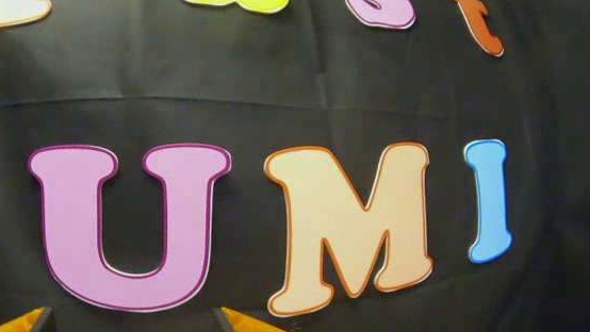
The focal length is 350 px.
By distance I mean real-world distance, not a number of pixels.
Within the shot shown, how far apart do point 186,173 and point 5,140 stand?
11.60 inches

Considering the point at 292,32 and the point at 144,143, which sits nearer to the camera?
the point at 144,143

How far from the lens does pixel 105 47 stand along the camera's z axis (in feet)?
1.43

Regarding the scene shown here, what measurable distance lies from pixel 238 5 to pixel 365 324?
66.3cm

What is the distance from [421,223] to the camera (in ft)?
1.95

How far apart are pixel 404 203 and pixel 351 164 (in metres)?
0.13

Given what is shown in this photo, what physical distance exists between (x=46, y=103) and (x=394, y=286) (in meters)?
0.68

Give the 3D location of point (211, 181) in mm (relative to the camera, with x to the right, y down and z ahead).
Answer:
(-116, 25, 462)

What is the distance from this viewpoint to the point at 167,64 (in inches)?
18.38

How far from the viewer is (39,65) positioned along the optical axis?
0.40 meters

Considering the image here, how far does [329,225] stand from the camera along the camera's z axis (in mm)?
527

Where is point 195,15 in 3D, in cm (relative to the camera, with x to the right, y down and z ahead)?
(-14.3, -28.5, 49.9)

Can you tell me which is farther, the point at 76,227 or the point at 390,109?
the point at 390,109

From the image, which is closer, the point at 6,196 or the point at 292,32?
the point at 6,196

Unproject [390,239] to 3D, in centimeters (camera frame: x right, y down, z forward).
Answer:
(17.6, 13.8, 56.8)

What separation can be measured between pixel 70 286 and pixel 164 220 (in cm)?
19.3

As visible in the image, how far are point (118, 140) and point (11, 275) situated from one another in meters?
0.31

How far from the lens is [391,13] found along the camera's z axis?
0.65 meters

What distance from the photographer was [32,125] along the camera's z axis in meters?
0.39

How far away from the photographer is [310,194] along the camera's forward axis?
519mm

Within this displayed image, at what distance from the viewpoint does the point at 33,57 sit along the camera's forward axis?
0.39 m
